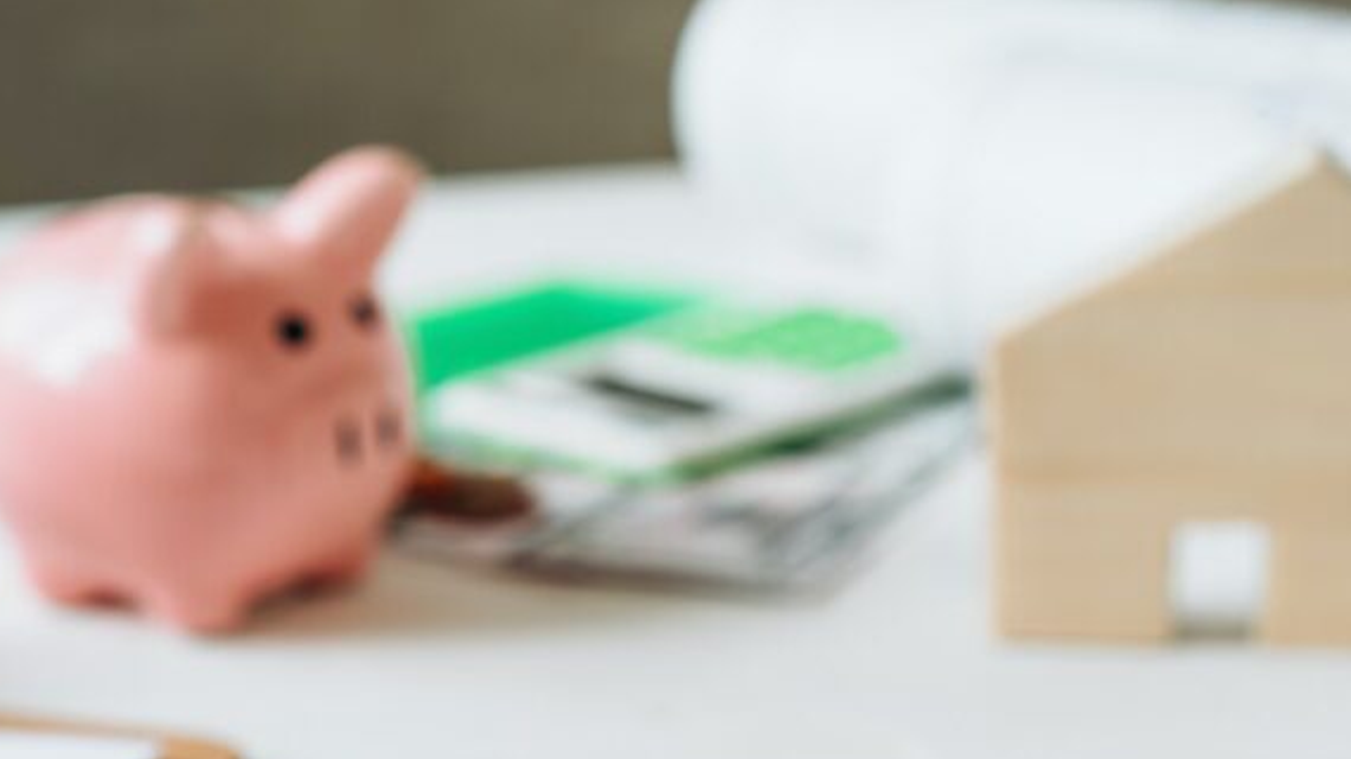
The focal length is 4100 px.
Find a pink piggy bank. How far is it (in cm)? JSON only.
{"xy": [195, 397], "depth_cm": 57.5}
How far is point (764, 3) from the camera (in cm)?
80.8
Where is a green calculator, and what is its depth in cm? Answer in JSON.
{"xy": [652, 378], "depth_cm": 67.8}
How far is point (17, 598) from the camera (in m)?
0.613
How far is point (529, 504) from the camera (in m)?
0.645
